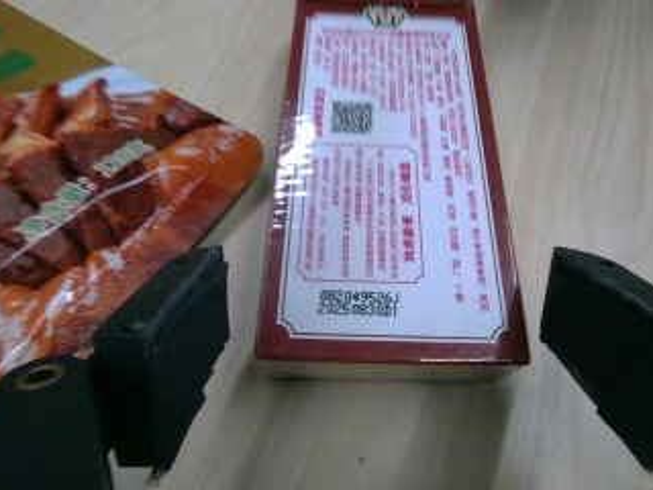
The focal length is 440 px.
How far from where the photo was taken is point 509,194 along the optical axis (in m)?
0.135

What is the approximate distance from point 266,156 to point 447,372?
0.285 feet

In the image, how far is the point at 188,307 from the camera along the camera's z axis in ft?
0.245

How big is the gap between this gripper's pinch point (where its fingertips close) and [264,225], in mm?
41

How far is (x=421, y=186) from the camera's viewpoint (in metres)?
0.106

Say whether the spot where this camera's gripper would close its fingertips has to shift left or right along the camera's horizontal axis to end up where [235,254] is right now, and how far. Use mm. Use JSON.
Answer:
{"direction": "left", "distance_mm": 41}

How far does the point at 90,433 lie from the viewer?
0.053 m

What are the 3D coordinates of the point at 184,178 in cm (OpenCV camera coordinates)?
(-4.1, -1.9, 13.1)

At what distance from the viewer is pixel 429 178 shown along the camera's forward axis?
10.7 cm

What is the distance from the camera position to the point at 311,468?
0.338 ft

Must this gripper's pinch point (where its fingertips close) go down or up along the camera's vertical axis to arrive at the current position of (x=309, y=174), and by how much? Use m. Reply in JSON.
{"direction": "up", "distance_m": 0.024}

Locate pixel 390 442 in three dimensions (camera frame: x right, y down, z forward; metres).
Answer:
(0.016, 0.047, 0.105)

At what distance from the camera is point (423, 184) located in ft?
0.349

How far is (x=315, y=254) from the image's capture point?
0.099 m

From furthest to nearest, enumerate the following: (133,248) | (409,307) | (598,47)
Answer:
(598,47)
(133,248)
(409,307)

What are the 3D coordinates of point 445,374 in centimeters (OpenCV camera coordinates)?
(2.7, 2.9, 9.8)

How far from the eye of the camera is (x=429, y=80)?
0.401ft

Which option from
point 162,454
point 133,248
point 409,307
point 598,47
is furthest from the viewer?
point 598,47

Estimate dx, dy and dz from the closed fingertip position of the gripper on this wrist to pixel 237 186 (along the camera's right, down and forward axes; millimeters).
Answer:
(-41, -23, 17)

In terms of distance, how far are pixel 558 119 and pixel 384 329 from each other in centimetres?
10.8

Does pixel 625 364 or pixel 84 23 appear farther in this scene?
pixel 84 23

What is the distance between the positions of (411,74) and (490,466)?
4.08 inches

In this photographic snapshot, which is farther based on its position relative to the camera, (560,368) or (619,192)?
(619,192)

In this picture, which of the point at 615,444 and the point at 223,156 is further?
the point at 223,156

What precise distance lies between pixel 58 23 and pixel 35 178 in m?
0.082

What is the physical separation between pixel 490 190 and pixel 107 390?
8.9 cm

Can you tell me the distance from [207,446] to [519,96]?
0.147 metres
